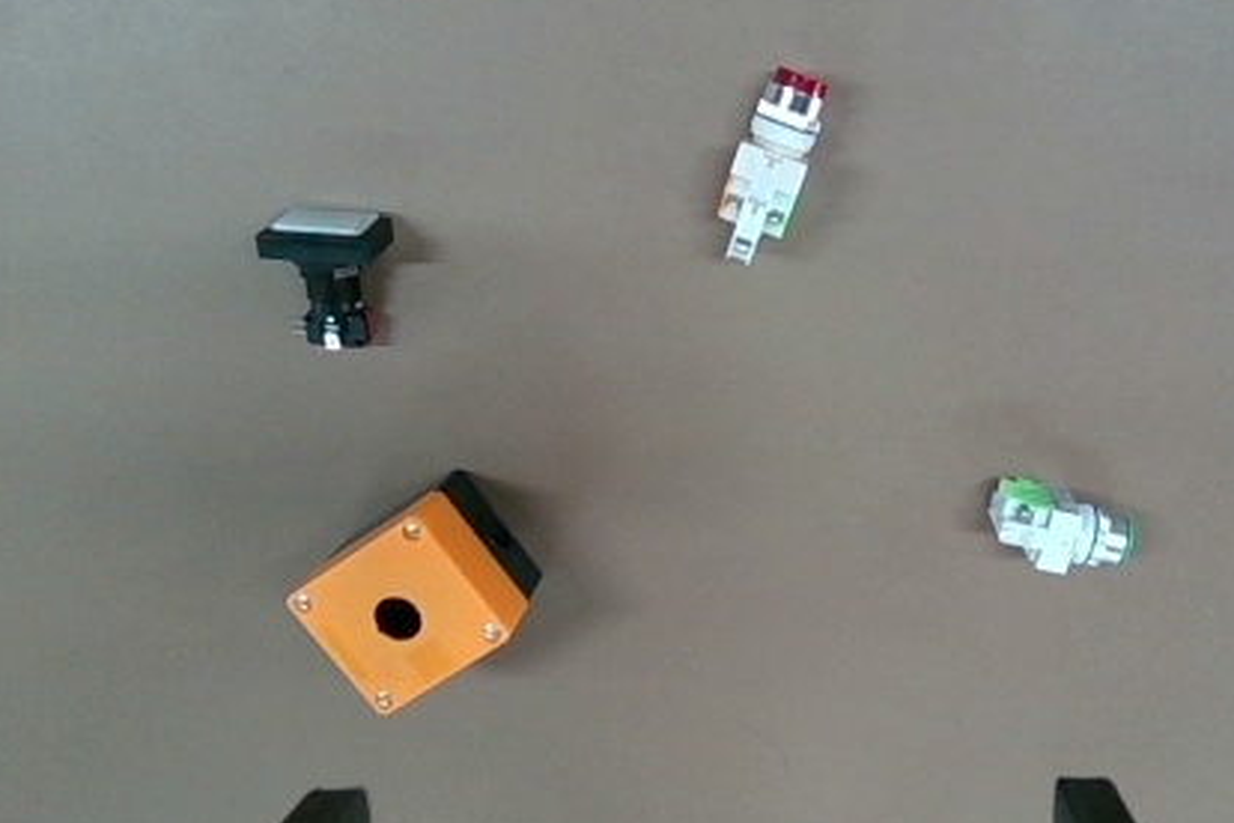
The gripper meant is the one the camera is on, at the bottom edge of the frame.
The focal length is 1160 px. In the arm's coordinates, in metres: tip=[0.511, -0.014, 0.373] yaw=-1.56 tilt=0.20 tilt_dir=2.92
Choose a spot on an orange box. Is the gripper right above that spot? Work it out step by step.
Orange box: at (430, 591)
Where the gripper would land: (808, 275)
Error right in the image ≈ -0.167 m
Error up in the image ≈ -0.127 m
Image right, in the arm's axes = (cos(yaw), sin(yaw)) = (cos(-1.56), sin(-1.56)) = (0.011, -1.000)
Image up, in the arm's axes = (-sin(yaw), cos(yaw)) = (1.000, 0.011)
Move = error right · image right + error up · image up = -0.167 · (0.011, -1.000) + (-0.127) · (1.000, 0.011) = (-0.129, 0.166) m
New position = tip + move = (0.511, -0.014) + (-0.129, 0.166) = (0.382, 0.152) m
Distance to move = √((-0.129)² + 0.166²) = 0.210 m
Lined up (within 0.02 m)? 0.210 ≥ 0.02, so no
